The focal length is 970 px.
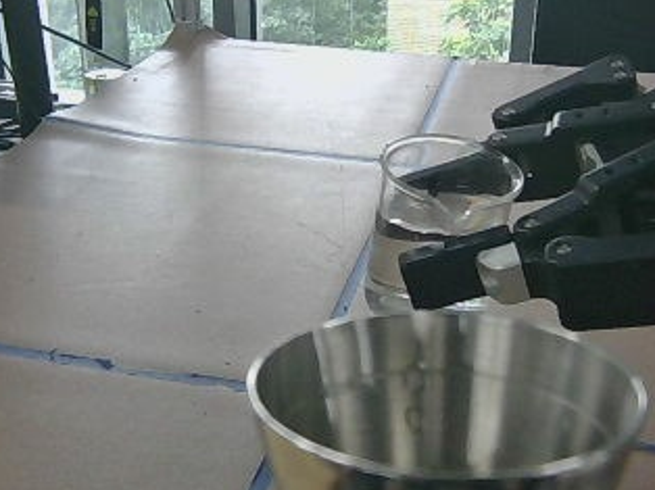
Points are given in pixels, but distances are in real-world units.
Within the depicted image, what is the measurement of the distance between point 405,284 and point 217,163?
0.691 metres

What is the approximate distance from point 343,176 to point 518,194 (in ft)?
2.089

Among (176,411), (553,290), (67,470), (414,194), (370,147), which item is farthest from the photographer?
(370,147)

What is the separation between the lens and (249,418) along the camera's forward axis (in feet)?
1.988

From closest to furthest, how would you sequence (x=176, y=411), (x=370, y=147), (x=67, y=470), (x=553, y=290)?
(x=553, y=290)
(x=67, y=470)
(x=176, y=411)
(x=370, y=147)

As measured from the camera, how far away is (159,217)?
2.818 feet

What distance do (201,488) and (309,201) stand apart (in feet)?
1.290

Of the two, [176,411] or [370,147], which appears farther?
[370,147]

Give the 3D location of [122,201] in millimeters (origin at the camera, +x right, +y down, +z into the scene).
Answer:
(-187, -40, 889)

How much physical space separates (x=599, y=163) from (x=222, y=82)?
955 millimetres

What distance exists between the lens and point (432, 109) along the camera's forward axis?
1.129 metres

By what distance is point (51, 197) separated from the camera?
2.922 feet

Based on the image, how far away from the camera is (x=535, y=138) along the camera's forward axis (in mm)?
310

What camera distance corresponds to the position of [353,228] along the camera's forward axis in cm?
84.3

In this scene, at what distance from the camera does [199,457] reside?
57.1cm

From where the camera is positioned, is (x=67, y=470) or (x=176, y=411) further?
(x=176, y=411)

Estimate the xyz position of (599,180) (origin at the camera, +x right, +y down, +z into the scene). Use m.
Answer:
(0.077, -0.018, 0.273)

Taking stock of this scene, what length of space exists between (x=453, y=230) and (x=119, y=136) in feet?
2.618

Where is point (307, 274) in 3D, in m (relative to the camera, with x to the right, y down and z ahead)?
(-0.015, 0.023, 0.770)

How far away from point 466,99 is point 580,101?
85.1 centimetres

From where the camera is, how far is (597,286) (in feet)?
0.863

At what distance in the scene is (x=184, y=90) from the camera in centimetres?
117.9

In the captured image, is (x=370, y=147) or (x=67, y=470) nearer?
(x=67, y=470)
